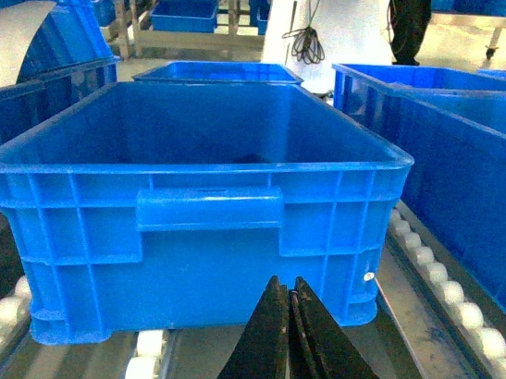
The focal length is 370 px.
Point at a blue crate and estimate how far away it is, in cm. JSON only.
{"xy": [209, 191], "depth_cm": 26.2}
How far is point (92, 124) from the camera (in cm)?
46.8
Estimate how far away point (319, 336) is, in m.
0.08
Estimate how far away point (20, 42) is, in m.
0.56
